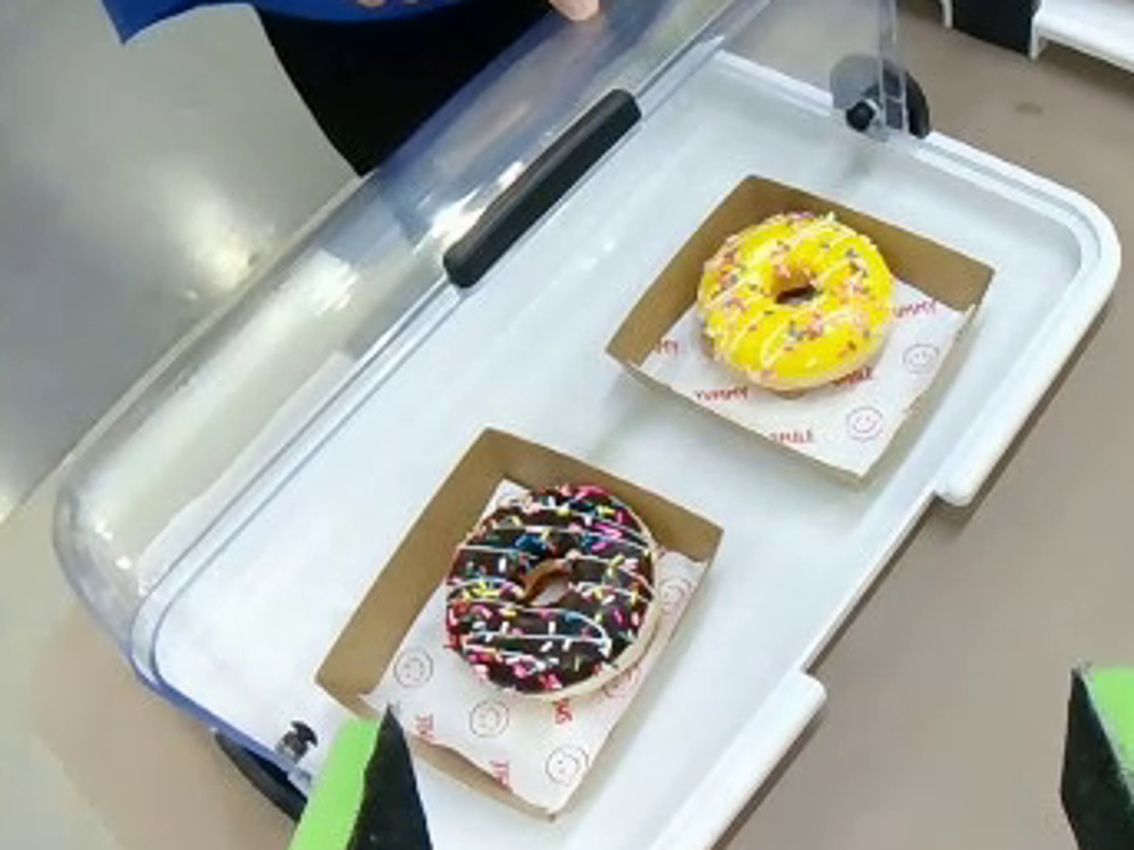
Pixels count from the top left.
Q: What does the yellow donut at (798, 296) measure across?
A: I'd say 3.6 inches.
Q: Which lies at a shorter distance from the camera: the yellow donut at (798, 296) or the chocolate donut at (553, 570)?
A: The chocolate donut, I think.
